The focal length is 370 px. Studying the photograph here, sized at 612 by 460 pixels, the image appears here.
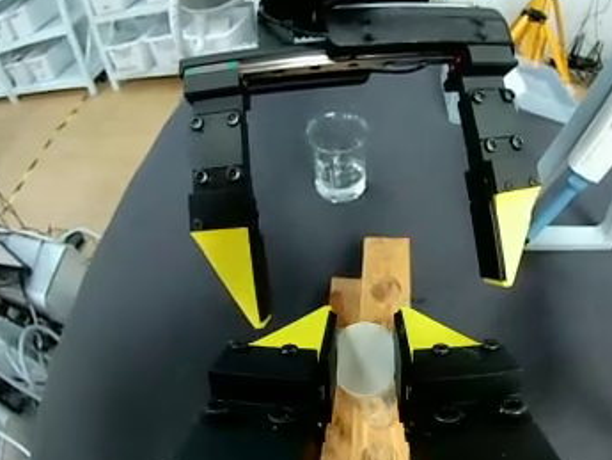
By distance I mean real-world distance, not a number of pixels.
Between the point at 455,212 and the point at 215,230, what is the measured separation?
0.337 m

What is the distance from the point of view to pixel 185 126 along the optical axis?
0.553 metres

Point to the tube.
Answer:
[364,363]

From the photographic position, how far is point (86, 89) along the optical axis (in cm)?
229.4

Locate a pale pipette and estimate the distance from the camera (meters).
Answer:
(600, 141), 0.174 meters

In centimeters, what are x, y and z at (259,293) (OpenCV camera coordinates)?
(-1.6, 2.2, 12.7)

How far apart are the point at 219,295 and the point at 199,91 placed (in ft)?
0.903

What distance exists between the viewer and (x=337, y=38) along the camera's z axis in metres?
0.119

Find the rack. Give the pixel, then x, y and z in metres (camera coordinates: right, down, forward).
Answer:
(369, 455), at (0.032, 0.138, 0.195)

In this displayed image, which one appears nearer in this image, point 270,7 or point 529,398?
point 270,7

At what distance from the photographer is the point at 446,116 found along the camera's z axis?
50.0cm

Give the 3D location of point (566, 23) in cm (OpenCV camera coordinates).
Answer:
(161.7, -126.7, 166.6)

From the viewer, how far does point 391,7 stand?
0.118 m

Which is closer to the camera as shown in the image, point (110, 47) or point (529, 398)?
point (529, 398)

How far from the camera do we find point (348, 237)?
0.397m

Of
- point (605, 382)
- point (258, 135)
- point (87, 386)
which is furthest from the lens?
point (258, 135)

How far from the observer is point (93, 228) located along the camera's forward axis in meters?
1.502

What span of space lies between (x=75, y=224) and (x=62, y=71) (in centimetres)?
165.5

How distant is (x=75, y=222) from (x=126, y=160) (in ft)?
1.385

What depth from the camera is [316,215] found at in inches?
16.55
